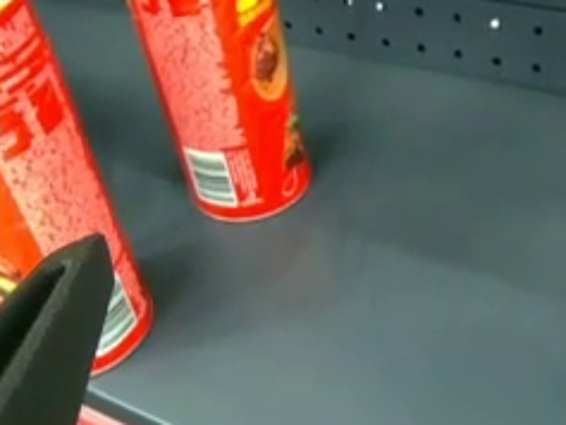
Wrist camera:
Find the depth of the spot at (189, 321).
36.1 centimeters
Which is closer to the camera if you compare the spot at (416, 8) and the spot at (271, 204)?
the spot at (271, 204)
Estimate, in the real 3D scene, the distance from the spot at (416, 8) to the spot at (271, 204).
16.1 centimeters
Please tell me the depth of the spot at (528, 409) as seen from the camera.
29.7 centimeters
